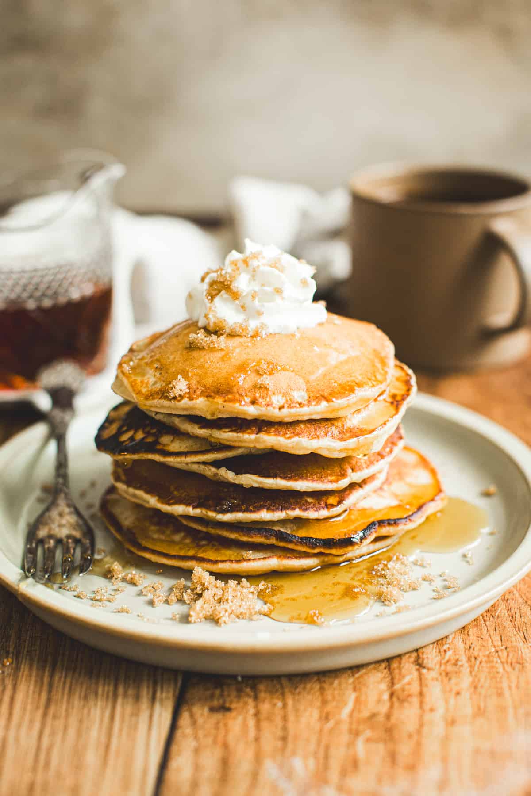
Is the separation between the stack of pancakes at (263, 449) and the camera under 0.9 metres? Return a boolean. True
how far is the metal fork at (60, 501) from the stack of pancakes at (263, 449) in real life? 0.09 metres.
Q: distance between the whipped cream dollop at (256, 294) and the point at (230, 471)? 0.07 metres.
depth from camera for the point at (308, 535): 0.40 metres.
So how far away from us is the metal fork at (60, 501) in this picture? 0.44 metres.
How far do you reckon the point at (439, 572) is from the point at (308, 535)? 0.05 metres.
